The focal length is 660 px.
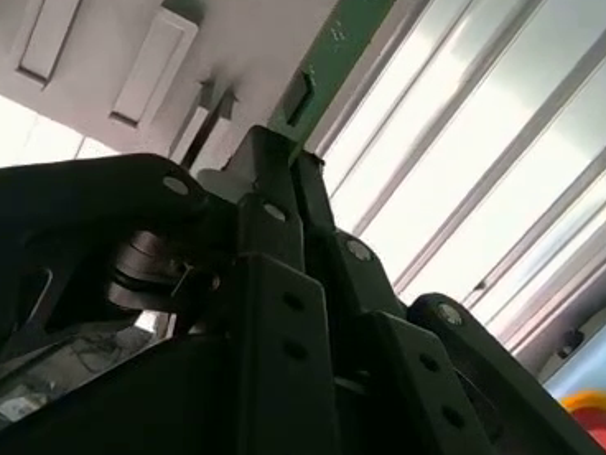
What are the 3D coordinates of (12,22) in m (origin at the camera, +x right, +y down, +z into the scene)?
(-0.122, -0.086, 0.260)

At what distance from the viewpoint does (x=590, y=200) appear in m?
0.333

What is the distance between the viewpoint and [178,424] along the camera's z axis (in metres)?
0.074

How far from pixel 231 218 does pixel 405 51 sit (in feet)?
0.610

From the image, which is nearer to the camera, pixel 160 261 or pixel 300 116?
pixel 160 261

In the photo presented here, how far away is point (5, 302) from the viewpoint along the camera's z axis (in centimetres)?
7.4

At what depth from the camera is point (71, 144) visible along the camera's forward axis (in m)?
0.300

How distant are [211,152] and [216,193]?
0.161 metres

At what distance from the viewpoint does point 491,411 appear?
0.371 ft

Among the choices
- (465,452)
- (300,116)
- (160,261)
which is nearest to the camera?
(465,452)

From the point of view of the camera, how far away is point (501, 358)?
122 millimetres

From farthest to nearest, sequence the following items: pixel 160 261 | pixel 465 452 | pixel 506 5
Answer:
1. pixel 506 5
2. pixel 160 261
3. pixel 465 452

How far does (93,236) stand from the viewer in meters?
0.099

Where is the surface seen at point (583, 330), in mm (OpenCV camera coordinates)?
(147, 54, 361)

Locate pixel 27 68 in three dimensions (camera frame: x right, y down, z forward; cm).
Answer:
(-11.7, -6.7, 26.3)

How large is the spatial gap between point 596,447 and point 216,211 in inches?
2.94

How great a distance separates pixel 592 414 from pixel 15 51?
0.322 meters

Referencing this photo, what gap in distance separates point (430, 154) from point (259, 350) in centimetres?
24.7

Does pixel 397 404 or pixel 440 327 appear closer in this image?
pixel 397 404

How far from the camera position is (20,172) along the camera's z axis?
9.5 centimetres

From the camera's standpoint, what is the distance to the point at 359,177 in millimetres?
321

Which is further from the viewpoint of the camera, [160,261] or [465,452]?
[160,261]

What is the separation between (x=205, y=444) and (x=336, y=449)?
0.015 metres
